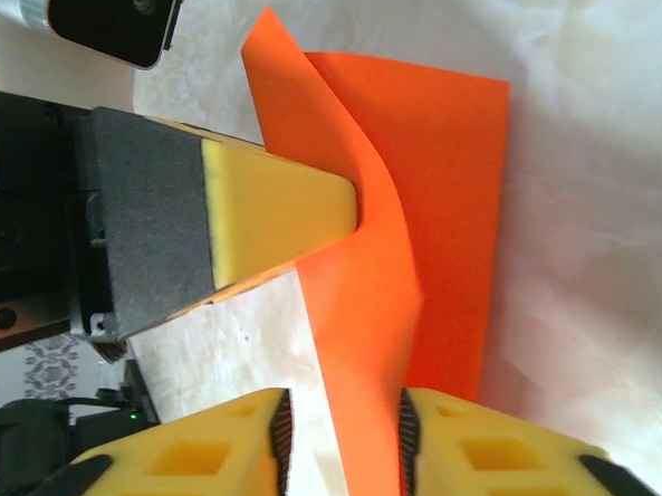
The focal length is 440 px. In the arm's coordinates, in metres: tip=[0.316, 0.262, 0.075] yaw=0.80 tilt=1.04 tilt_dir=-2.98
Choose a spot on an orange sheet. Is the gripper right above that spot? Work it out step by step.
Orange sheet: at (414, 133)
Where the gripper would land: (515, 373)
Offset right in the picture ≈ -0.016 m
Offset up in the picture ≈ 0.074 m
Picture right, in the arm's axes = (cos(yaw), sin(yaw)) = (cos(0.80), sin(0.80)) = (0.697, 0.717)
Picture up, in the arm's axes = (-sin(yaw), cos(yaw)) = (-0.717, 0.697)
Move = offset right × picture right + offset up × picture up = -0.016 × (0.697, 0.717) + 0.074 × (-0.717, 0.697) = (-0.064, 0.040) m
Target = tip + move = (0.316, 0.262) + (-0.064, 0.040) = (0.252, 0.302) m
Distance to move = √((-0.064)² + 0.040²) = 0.075 m
Lined up (within 0.02 m)? 0.075 ≥ 0.02, so no
